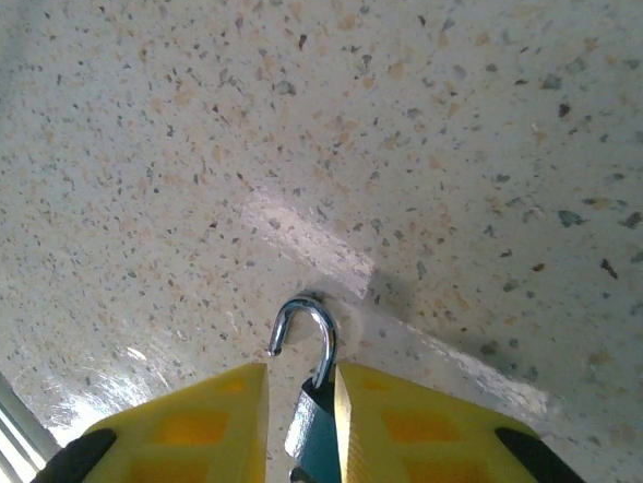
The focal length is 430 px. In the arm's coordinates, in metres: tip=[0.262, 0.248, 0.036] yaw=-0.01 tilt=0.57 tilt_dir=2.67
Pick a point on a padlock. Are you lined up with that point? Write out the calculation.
Padlock: at (311, 436)
Spot straight below the gripper: (351, 332)
Gap right in the image ≈ -0.007 m
Gap up in the image ≈ -0.029 m
Image right, in the arm's axes = (cos(yaw), sin(yaw)) = (cos(-0.01), sin(-0.01)) = (1.000, -0.010)
Image up, in the arm's axes = (-sin(yaw), cos(yaw)) = (0.010, 1.000)
Move = gap right * image right + gap up * image up = -0.007 * (1.000, -0.010) + (-0.029) * (0.010, 1.000) = (-0.007, -0.029) m
Target = tip + move = (0.262, 0.248) + (-0.007, -0.029) = (0.255, 0.219) m
Distance to move = sqrt((-0.007)^2 + (-0.029)^2) = 0.030 m
Lined up (within 0.02 m)? 0.030 >= 0.02, so no
